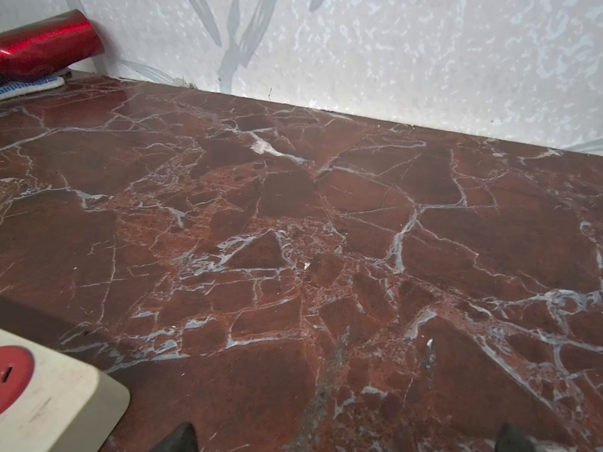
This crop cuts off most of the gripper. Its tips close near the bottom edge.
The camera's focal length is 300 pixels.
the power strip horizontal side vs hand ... left
